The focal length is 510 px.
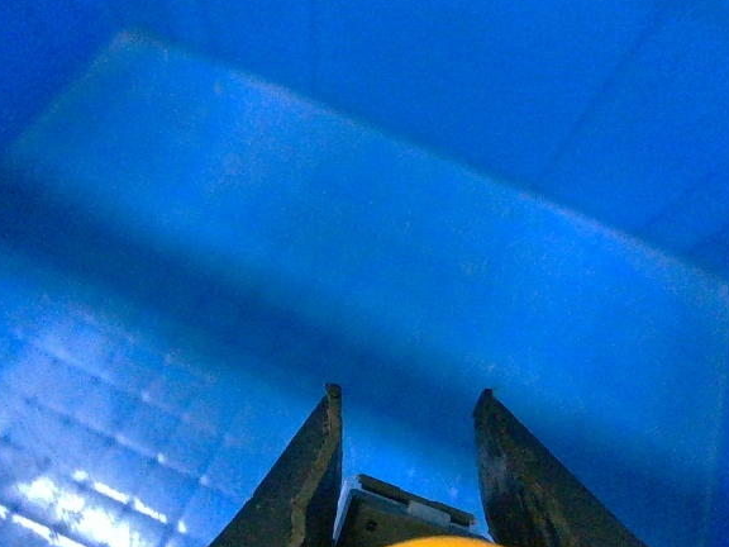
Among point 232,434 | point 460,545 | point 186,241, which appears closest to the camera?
point 460,545

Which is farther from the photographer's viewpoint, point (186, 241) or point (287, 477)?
point (186, 241)

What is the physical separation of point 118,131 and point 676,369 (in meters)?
0.33

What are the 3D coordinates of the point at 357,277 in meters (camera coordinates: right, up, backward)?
(-0.004, -0.003, -0.266)

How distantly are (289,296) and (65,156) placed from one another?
0.484ft

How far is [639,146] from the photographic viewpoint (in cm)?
22.5

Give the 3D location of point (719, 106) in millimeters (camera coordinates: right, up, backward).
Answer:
(135, 63, -197)

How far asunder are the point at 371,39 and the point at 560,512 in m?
0.22

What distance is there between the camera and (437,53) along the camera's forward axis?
0.744ft

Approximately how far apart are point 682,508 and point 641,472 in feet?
0.08

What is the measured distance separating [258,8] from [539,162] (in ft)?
0.51

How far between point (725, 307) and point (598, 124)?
136 millimetres

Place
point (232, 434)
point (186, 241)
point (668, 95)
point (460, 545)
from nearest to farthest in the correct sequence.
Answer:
point (460, 545)
point (668, 95)
point (232, 434)
point (186, 241)

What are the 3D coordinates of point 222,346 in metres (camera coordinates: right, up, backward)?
(-0.069, -0.036, -0.245)

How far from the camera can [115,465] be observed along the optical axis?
8.56 inches

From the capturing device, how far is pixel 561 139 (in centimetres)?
23.9

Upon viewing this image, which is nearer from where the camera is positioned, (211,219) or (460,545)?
(460,545)

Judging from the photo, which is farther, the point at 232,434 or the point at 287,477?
the point at 232,434

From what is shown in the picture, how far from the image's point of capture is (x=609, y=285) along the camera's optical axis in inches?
10.82

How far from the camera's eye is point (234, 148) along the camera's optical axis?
0.948ft

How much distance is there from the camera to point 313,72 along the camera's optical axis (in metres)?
0.27

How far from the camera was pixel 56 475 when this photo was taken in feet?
0.70

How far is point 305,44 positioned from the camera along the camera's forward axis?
0.830 ft
